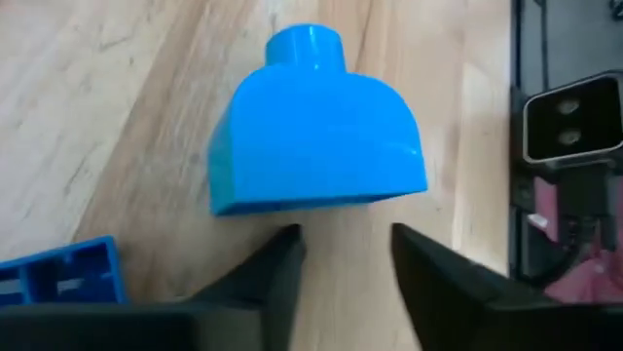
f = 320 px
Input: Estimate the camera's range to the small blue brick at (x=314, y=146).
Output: About 7.0 cm from the camera.
